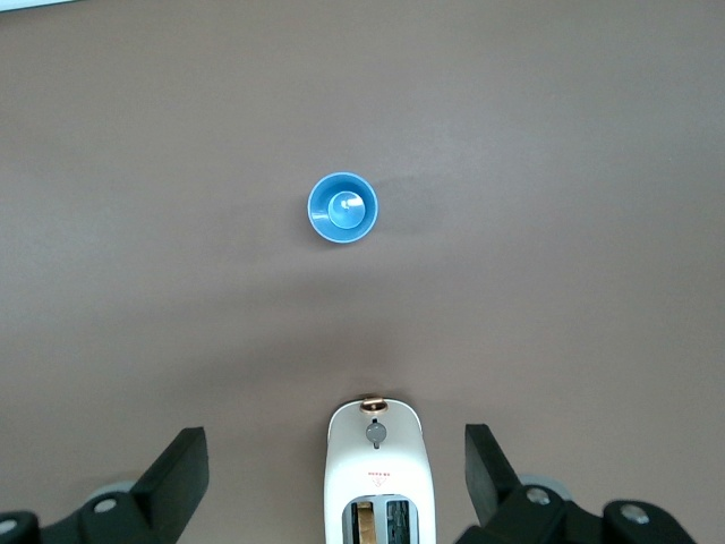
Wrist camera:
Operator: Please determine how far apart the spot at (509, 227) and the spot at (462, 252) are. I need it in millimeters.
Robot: about 74 mm
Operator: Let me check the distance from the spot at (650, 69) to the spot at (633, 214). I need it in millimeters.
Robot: about 196 mm
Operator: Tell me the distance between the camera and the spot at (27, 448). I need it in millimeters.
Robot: about 680 mm
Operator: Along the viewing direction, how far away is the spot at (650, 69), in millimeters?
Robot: about 589 mm
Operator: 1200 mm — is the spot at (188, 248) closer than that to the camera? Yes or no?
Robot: yes
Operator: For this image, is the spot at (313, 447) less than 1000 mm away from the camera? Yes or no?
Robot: yes
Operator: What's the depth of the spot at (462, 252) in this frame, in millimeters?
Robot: about 628 mm
